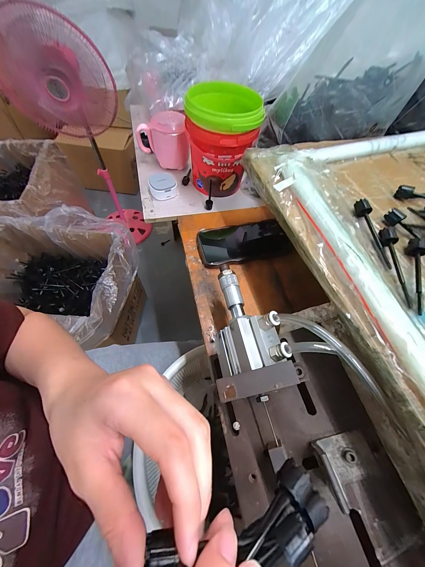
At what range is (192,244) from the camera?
38.8cm

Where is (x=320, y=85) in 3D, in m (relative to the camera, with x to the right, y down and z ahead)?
(0.188, -0.346, 0.371)

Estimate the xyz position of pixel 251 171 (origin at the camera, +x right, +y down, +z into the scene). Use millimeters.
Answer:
(55, -159, 302)

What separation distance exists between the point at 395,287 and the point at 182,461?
228 mm

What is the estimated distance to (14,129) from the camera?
1154 mm

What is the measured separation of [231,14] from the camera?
437mm

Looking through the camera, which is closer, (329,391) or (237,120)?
(329,391)

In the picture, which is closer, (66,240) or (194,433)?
(194,433)

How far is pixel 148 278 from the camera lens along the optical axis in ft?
4.198

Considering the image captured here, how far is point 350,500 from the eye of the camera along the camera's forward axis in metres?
0.190

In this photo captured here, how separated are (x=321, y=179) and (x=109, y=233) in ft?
2.241

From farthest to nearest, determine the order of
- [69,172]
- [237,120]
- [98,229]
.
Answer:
[69,172], [98,229], [237,120]

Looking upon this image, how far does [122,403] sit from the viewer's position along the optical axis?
115mm

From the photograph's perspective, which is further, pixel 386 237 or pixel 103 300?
pixel 103 300

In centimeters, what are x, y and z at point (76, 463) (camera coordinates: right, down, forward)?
(-7.5, 9.9, 11.7)

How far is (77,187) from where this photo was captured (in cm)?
105.6

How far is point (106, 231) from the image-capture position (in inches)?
29.52

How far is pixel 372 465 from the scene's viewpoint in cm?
19.4

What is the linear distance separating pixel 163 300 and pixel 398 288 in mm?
1214

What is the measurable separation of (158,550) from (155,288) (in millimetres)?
1251

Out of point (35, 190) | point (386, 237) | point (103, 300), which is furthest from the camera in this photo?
point (35, 190)

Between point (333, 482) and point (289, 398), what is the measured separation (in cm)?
7.6

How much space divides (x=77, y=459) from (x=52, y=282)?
833mm
